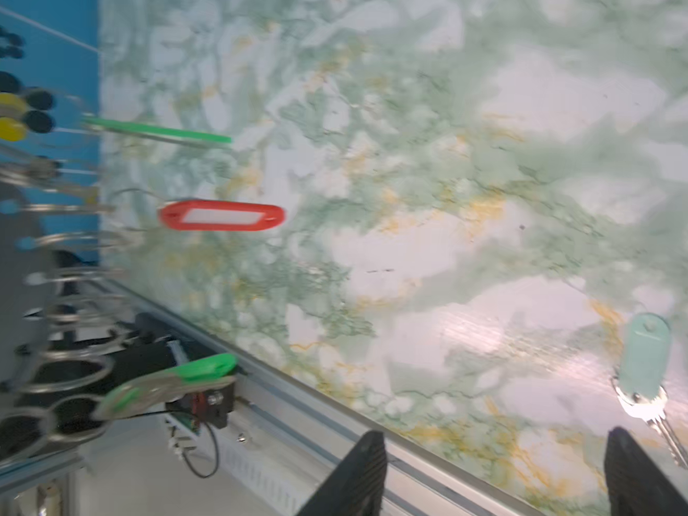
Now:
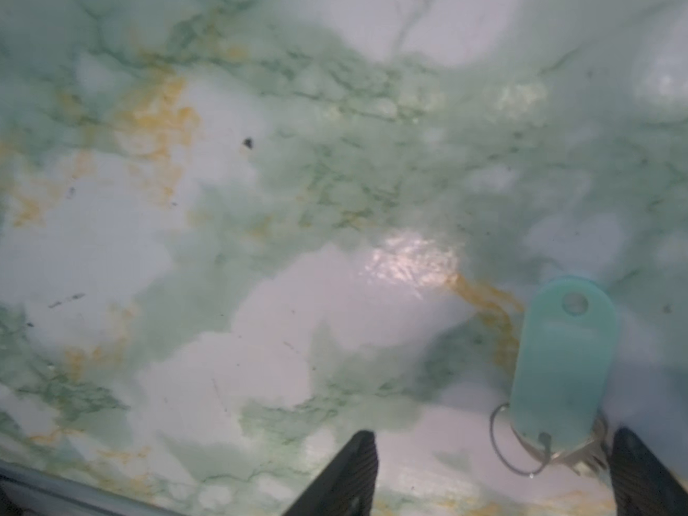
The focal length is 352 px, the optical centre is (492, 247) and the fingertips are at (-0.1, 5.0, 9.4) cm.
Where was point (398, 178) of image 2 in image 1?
[583, 256]
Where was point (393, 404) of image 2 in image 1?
[542, 361]
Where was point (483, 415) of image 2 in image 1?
[590, 376]
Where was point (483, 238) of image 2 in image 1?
[613, 287]
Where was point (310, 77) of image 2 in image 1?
[559, 211]
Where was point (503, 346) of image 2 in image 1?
[610, 339]
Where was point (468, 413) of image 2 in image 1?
[582, 373]
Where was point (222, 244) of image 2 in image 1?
[486, 263]
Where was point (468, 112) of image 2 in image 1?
[620, 239]
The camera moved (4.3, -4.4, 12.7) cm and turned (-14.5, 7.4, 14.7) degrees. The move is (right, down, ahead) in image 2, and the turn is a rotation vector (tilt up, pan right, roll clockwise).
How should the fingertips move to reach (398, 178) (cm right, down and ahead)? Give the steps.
In image 1: (583, 256)
Lens distortion: small
Corrected for the turn = (583, 256) rotated by (14.5, -7.4, -14.7) degrees = (526, 149)
Shift in x = 526 - 398 = 128 px
Pixels from centre = 526 - 492 = 34 px
Depth = (focal length * move right - pixels from centre * move ahead) / shift = (352 * 4.3 - 34 * 12.7) / 128 = (1513.6 - 431.8) / 128 = 1081.8 / 128 = 8.5 cm
Right of the camera = (x - centre x) * depth / focal length = (398 - 492) * 8.5 / 352 = -2.3 cm
Down from the camera = (y - centre y) * depth / focal length = (178 - 247) * 8.5 / 352 = -1.7 cm
Offset = (right, down, depth) - fingertips = (-2.3, -1.7, 8.5) - (-0.1, 5.0, 9.4) = (-2.2, -6.7, -0.9) cm
Is that point where the fingertips would close? no
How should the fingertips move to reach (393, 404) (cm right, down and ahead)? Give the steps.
In image 1: (542, 361)
Lens distortion: small
Corrected for the turn = (542, 361) rotated by (14.5, -7.4, -14.7) degrees = (510, 259)
Shift in y = 259 - 404 = -145 px
Pixels from centre = 259 - 247 = 12 px
Depth = (focal length * move down - pixels from centre * move ahead) / shift = (352 * (-4.4) - 12 * 12.7) / (-145) = (-1548.8 - 152.4) / (-145) = -1701.2 / (-145) = 11.7 cm
Right of the camera ~ -3.3 cm
Down from the camera ~ 4.9 cm
Offset = (right, down, depth) - fingertips = (-3.3, 4.9, 11.7) - (-0.1, 5.0, 9.4) = (-3.2, -0.1, 2.3) cm
Is that point where the fingertips would close? no
